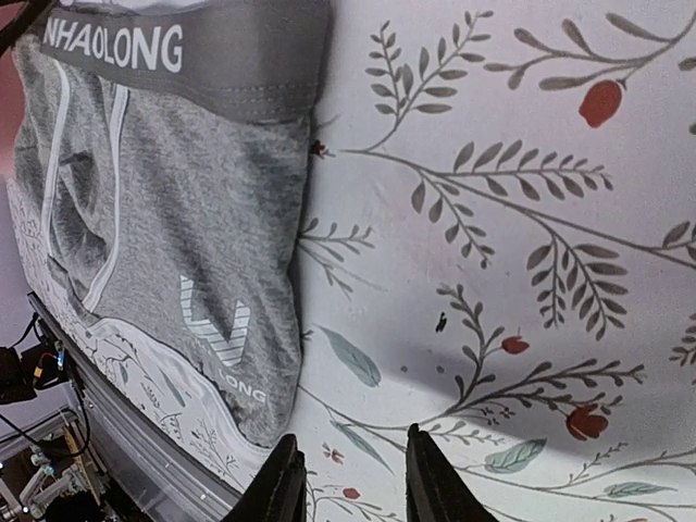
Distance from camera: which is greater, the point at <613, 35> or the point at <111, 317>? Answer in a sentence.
The point at <111, 317> is further.
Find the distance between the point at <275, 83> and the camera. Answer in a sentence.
The camera is 0.089 m from the point at <275, 83>.
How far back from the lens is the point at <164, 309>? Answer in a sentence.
I'd say 0.167 m.
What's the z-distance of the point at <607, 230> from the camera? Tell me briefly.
Around 0.066 m.
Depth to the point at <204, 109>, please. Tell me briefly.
Estimated at 0.105 m.
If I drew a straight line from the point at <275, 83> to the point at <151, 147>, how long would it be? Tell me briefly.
Around 0.075 m, point to point.
